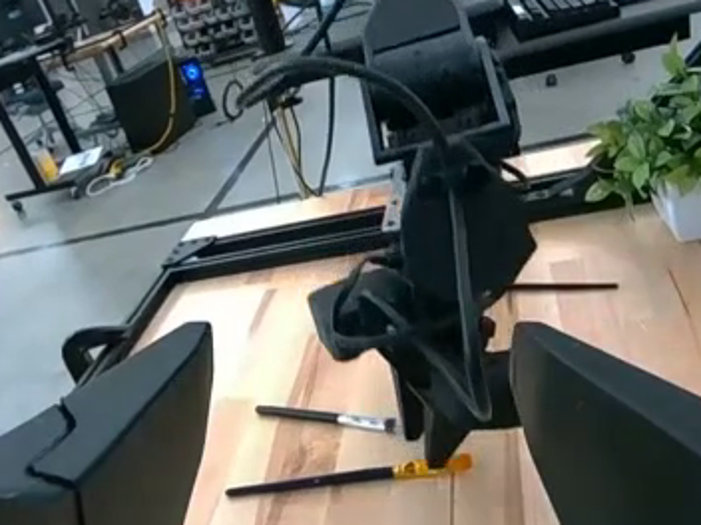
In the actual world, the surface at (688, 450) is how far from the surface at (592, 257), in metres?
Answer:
0.59 metres
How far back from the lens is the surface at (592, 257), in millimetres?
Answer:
623 millimetres
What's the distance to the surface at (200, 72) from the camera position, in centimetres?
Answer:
501 centimetres
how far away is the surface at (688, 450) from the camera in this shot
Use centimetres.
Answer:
7 centimetres
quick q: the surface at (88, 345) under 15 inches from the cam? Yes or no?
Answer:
No
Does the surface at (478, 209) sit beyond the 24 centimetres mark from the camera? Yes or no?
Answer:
Yes
